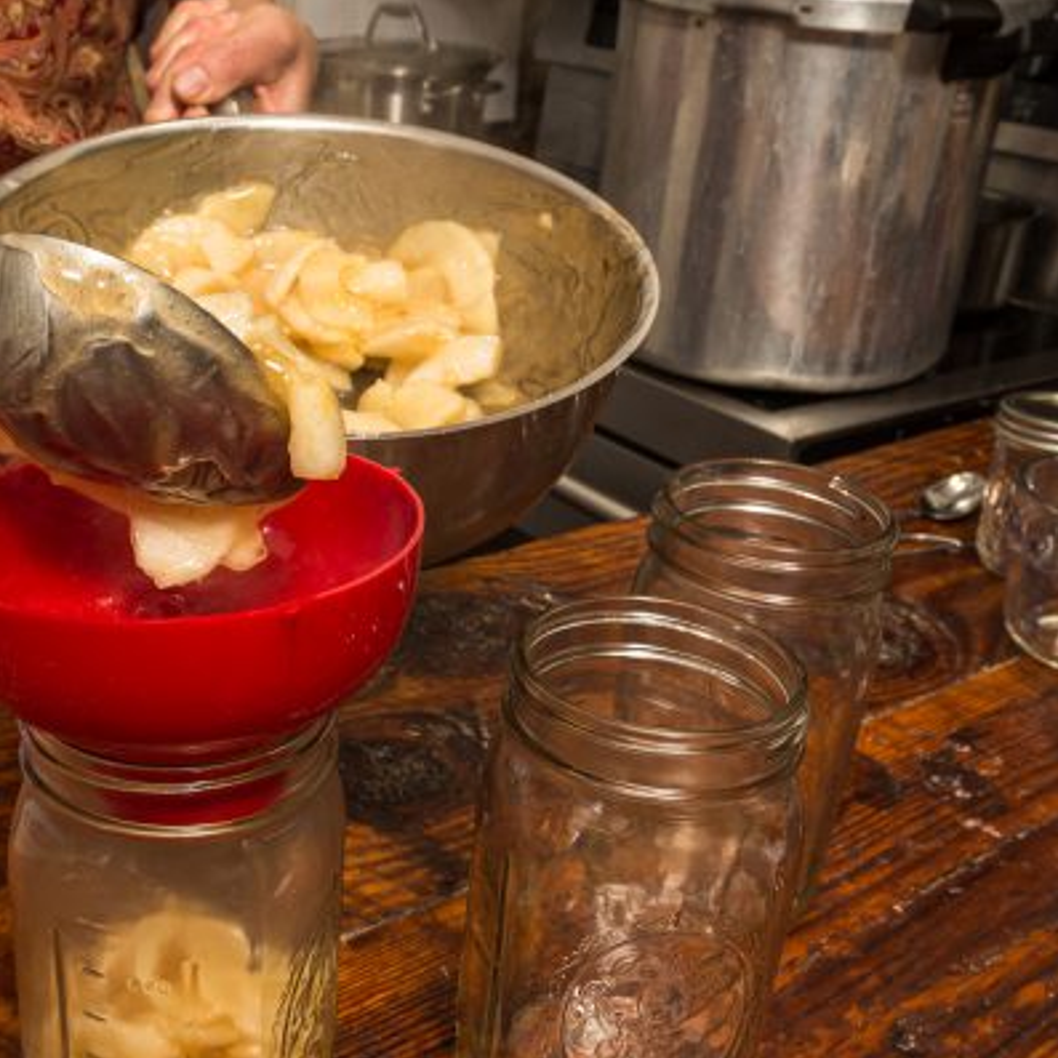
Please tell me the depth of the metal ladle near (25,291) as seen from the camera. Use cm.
45.5 centimetres
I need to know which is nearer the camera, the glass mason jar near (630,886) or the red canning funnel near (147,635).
the red canning funnel
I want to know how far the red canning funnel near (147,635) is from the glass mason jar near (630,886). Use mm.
237 millimetres
